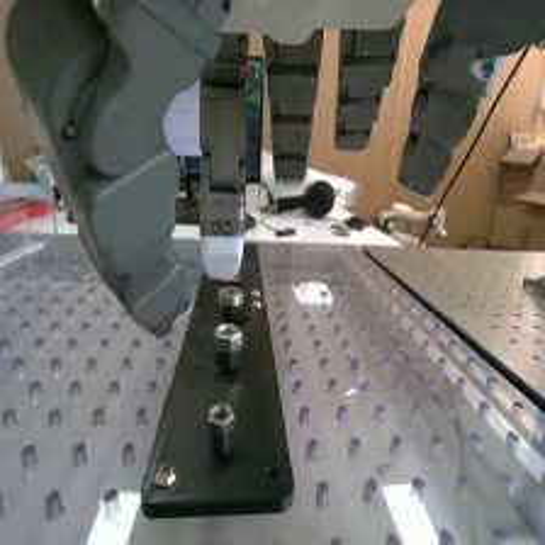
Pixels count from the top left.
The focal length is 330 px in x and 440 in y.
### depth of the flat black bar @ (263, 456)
approximately 6.6 inches

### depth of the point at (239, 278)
approximately 14.6 inches

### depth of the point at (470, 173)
approximately 116.3 inches

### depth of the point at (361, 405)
approximately 8.6 inches

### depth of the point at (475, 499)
approximately 6.4 inches

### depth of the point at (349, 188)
approximately 51.9 inches

